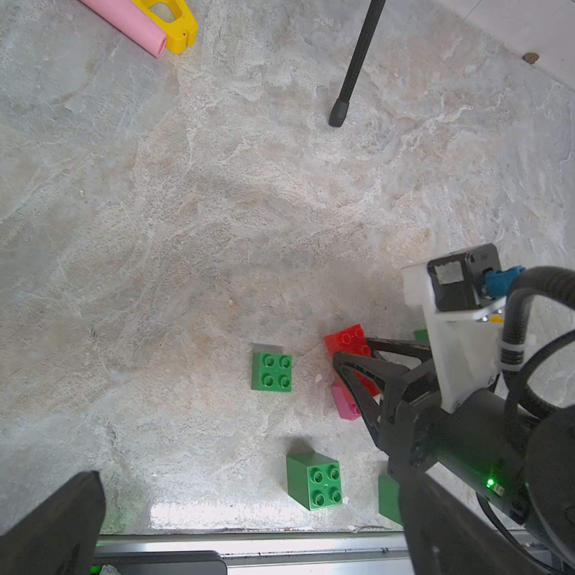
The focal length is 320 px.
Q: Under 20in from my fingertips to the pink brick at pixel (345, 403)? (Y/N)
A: Y
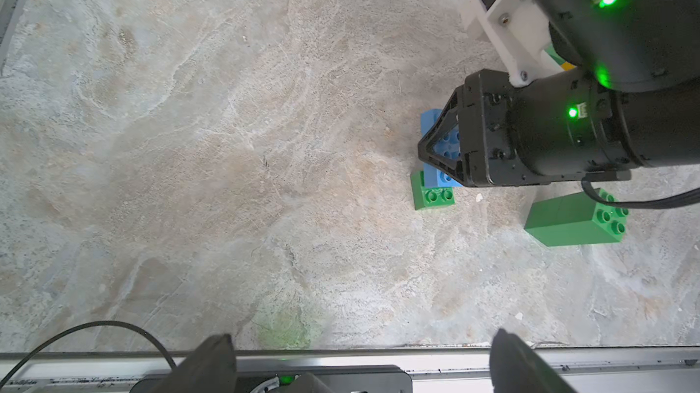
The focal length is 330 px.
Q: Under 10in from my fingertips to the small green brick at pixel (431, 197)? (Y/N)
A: Y
